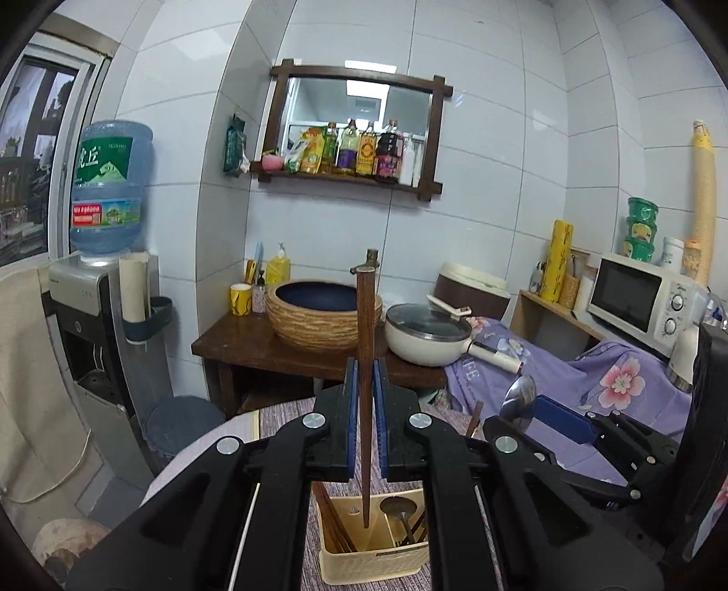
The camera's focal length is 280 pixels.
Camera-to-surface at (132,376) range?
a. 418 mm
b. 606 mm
b
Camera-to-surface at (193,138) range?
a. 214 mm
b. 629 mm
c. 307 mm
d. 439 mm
b
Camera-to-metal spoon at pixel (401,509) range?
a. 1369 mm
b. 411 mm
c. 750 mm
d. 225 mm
d
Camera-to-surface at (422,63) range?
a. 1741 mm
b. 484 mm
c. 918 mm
c
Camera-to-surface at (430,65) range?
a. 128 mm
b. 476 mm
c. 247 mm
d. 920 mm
d
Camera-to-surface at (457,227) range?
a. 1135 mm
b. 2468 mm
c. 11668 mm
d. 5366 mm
a
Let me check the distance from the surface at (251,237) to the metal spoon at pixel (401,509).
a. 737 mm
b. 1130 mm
b
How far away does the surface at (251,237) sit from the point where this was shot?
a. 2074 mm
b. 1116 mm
b
